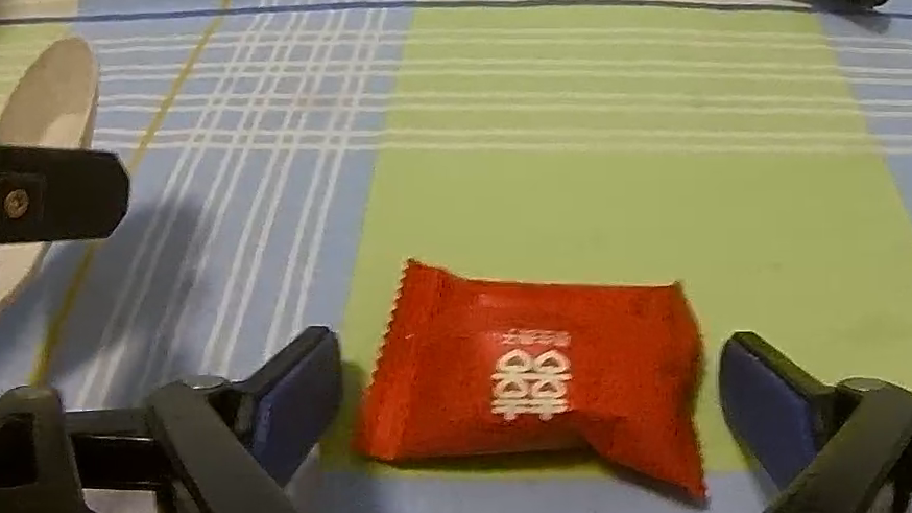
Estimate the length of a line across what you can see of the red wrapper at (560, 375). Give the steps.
Physical size ≈ 6.3 cm
Edge pixels: (380, 354), (694, 392)
Apparent size = √((694 − 380)² + (392 − 354)²) = 316 px
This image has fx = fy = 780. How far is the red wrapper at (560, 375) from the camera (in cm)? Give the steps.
Depth = focal length × physical size ÷ apparent size = 780 × 6.3 ÷ 316 = 15.6 cm
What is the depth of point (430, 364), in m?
0.149
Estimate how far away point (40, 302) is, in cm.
17.2
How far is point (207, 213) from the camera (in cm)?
19.8
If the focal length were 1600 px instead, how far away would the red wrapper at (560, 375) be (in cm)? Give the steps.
Depth = focal length × physical size ÷ apparent size = 1600 × 6.3 ÷ 316 = 31.9 cm
